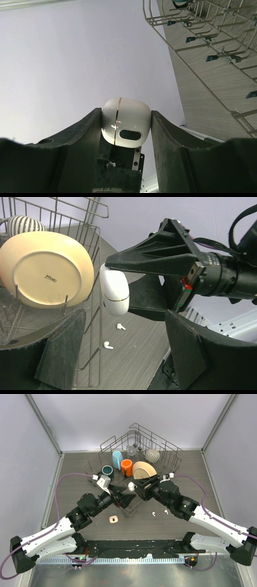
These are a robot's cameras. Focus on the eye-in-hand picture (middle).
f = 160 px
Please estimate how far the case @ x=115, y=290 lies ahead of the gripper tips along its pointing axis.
0.007 meters from the fingertips.
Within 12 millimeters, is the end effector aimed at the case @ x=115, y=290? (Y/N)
N
